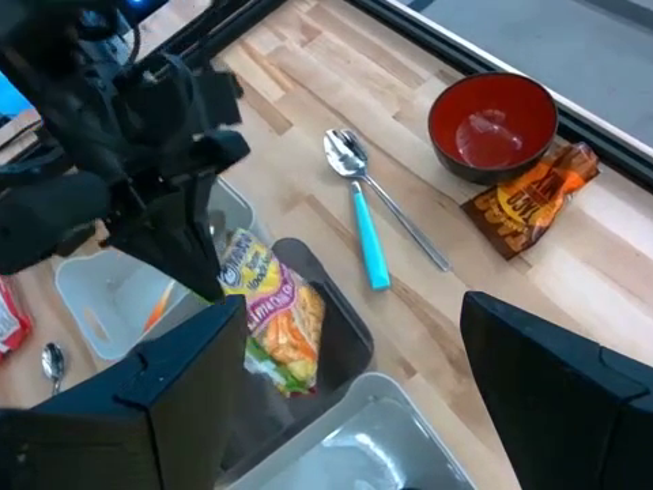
does the point at [497, 458] exceed 20 centimeters in distance from the camera
Return a boolean. -> true
Depth comparison between the point at [377, 275] and the point at [645, 369]: which is farther? -> the point at [377, 275]
I need to know: is the point at [83, 276] over 84 centimeters from the camera? Return a boolean. -> false
